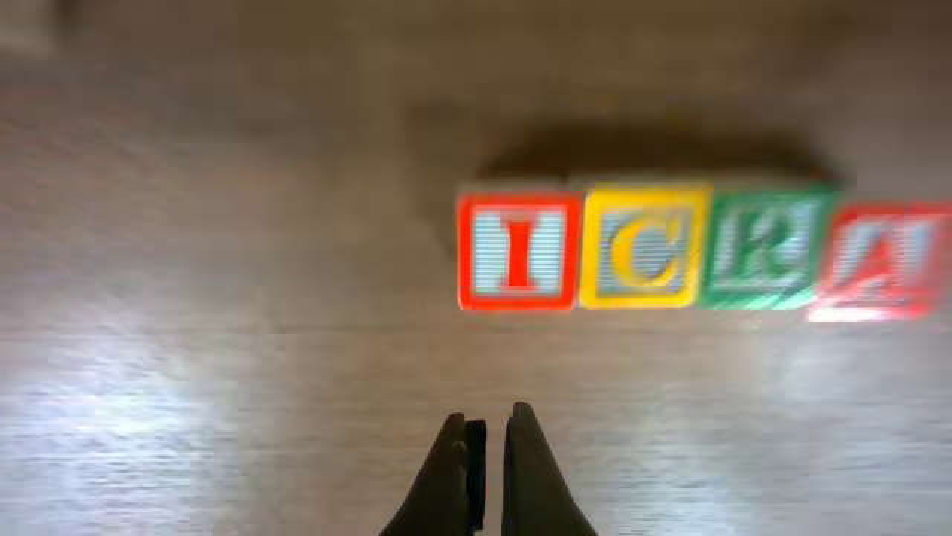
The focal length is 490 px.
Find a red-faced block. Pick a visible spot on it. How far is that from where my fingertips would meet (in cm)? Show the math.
Where the fingertips would meet: at (472, 439), depth: about 9.5 cm
Red-faced block: at (521, 228), depth: about 11.0 cm
Forward = object depth - fingertip depth = 11.0 - 9.5 = 1.5 cm
Right of the fingertips: about 1.1 cm
Down from the fingertips: about -4.3 cm
Total distance = sqrt(forward^2 + right^2 + down^2) = sqrt(1.5^2 + 1.1^2 + (-4.3)^2) = 4.7 cm
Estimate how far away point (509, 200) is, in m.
0.108
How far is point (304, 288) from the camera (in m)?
0.147
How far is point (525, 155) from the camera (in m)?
0.134
